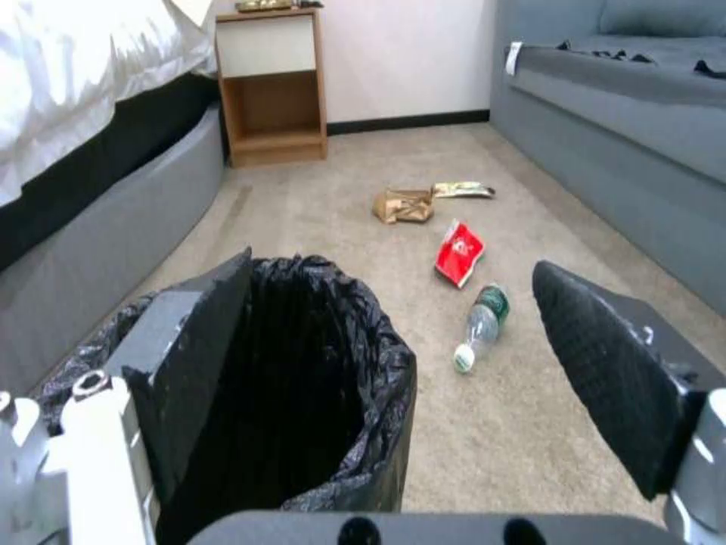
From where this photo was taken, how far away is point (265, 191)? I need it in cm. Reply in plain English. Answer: Point (265, 191) lies at roughly 132.0 centimetres from the camera.
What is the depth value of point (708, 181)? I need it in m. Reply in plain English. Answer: The range from the camera to point (708, 181) is 0.698 metres.
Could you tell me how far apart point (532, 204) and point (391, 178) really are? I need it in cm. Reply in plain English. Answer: A string stretched from point (532, 204) to point (391, 178) would measure 48.2 centimetres.
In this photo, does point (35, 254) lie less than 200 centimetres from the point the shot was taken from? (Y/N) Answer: Y.
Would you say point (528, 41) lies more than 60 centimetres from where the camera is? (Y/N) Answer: Y.
